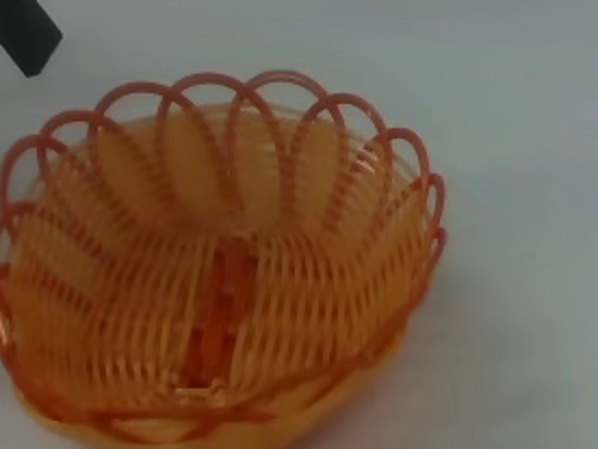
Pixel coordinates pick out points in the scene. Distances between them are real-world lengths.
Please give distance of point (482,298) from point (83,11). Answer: 28.3 cm
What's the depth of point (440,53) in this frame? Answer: 60.8 cm
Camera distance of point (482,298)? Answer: 44.2 cm
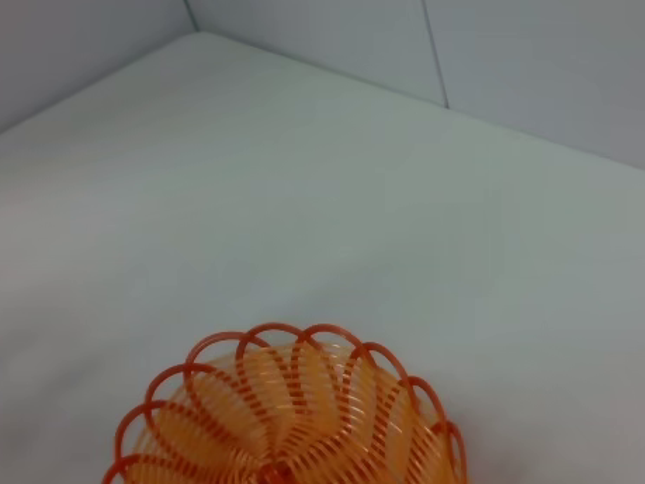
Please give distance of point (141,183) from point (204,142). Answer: 6.2 cm
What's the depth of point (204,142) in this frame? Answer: 68.8 cm
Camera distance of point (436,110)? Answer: 62.1 cm
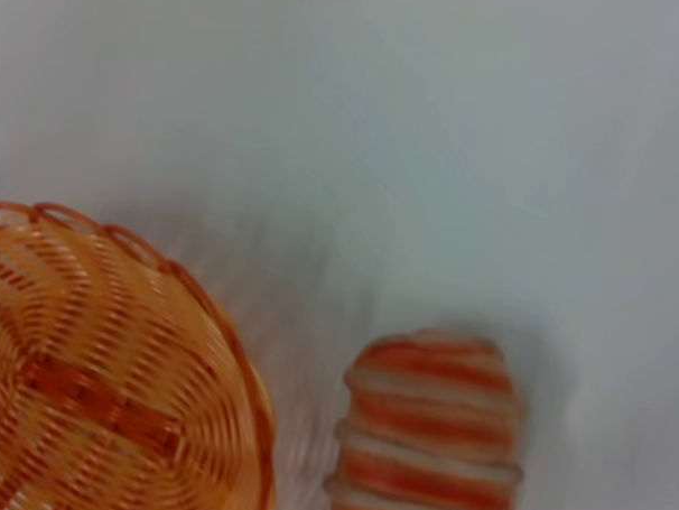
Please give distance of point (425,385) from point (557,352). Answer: 5.6 cm
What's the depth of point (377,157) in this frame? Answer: 27.7 cm
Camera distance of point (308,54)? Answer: 29.5 cm
